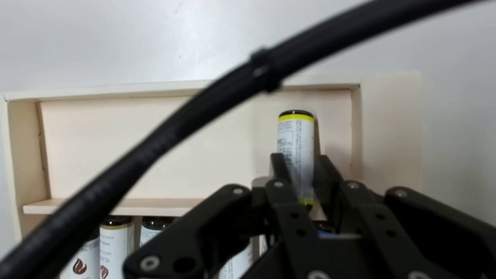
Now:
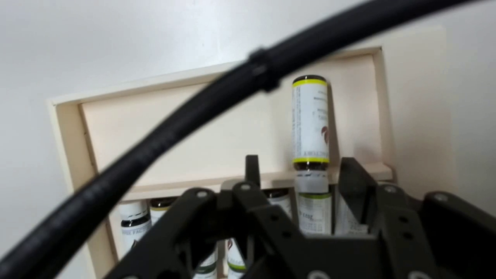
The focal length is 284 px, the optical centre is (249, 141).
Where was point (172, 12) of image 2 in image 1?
[151, 19]
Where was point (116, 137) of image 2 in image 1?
[74, 142]
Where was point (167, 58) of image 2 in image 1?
[141, 65]
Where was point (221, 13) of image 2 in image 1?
[203, 27]
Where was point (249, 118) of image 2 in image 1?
[221, 139]
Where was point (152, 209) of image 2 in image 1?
[102, 227]
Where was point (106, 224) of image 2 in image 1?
hidden
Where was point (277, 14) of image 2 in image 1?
[260, 36]
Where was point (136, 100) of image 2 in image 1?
[102, 106]
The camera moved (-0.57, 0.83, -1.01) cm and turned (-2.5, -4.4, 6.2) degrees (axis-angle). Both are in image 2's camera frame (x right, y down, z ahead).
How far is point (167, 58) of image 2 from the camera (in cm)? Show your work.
Match in image 1: (141, 65)
Lens distortion: small
With the camera's turn undone = (141, 65) rotated by (2.5, 4.4, -6.2) degrees = (156, 65)
Parallax in x = 156 - 167 = -11 px
Pixels from centre = 156 - 249 = -93 px
Depth = (focal length × move right - pixels from centre × move ahead) / parallax = (284 × (-0.57) - (-93) × (-1.01)) / (-11) = (-161.88 - 93.93) / (-11) = -255.81 / (-11) = 23.3 cm
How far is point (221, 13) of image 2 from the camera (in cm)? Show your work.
Match in image 1: (203, 27)
Lens distortion: small
With the camera's turn undone = (203, 27) rotated by (2.5, 4.4, -6.2) degrees = (212, 18)
Parallax in x = 212 - 221 = -9 px, too small to triangulate
Estimated depth ≈ 21.7 cm
